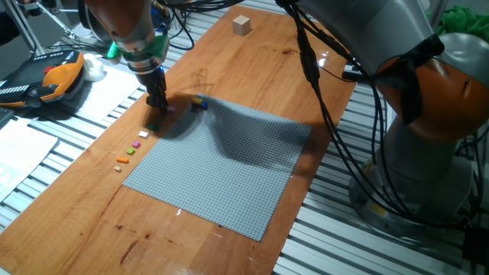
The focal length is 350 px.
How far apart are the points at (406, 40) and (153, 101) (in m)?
0.658
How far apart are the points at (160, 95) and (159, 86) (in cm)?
2.9
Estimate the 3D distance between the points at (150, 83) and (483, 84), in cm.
73.5
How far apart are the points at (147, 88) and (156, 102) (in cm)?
4.3
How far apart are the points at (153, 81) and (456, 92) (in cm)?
70.0
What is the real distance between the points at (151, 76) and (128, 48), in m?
0.110
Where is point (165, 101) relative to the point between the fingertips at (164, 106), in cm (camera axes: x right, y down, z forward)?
0.2, -1.6, 0.1
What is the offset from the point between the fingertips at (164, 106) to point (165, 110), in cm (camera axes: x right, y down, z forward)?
0.7, 1.3, -1.9
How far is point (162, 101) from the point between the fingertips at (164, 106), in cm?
5.5
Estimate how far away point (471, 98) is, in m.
0.482
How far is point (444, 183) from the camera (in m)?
0.662
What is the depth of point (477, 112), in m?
0.483
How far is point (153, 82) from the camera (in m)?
0.934
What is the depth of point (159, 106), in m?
0.986
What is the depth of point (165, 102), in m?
1.070
